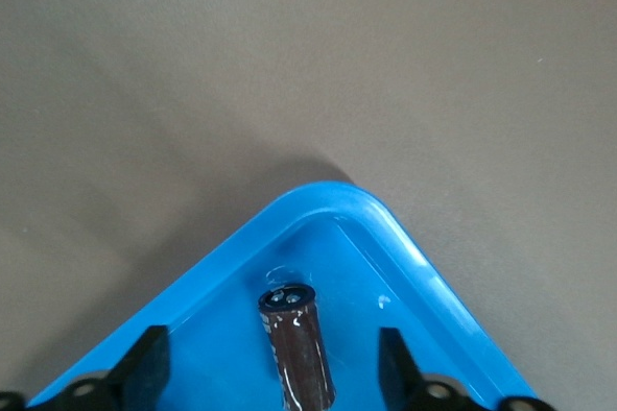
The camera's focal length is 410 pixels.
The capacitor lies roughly 3.1 centimeters from the fingertips.
